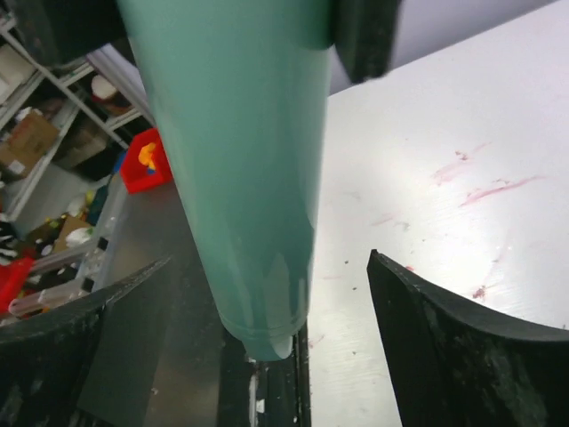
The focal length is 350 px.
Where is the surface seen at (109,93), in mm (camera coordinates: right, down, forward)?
(-1131, -775, 2208)

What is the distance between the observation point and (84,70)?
81.77 inches

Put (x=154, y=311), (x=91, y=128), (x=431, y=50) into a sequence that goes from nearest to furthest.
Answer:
(x=154, y=311), (x=431, y=50), (x=91, y=128)

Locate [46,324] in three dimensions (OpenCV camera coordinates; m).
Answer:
(-0.054, 0.024, 0.078)

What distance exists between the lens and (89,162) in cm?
262.1

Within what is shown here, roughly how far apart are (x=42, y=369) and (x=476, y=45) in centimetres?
83.7

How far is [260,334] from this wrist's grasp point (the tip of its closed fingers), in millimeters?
50

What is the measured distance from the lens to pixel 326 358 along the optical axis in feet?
1.55

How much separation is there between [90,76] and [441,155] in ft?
7.67

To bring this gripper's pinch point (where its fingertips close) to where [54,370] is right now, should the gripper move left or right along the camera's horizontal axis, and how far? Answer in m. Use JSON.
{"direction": "left", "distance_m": 0.041}

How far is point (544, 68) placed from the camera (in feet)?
1.90

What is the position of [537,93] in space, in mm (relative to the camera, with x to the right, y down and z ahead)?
(406, -197, 558)

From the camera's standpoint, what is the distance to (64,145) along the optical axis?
2.46 metres

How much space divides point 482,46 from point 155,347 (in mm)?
799

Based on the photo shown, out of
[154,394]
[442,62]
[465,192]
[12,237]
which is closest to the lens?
[465,192]

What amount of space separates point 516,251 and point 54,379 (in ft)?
1.65

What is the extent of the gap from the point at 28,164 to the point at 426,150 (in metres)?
2.23

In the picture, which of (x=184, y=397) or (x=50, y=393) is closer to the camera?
(x=50, y=393)

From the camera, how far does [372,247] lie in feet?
1.76

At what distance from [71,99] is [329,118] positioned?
2199mm

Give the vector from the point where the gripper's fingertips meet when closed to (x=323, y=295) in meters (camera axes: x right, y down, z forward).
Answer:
(0.061, 0.102, 0.380)

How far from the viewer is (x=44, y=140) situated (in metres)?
2.09

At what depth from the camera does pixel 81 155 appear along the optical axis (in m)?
2.53

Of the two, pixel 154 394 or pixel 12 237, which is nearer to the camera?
pixel 154 394

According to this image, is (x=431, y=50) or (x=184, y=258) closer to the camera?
(x=184, y=258)

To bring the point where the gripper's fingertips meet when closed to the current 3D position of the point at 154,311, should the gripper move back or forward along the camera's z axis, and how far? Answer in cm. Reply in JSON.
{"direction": "back", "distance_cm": 2.9}

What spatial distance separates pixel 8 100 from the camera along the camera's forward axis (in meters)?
2.02
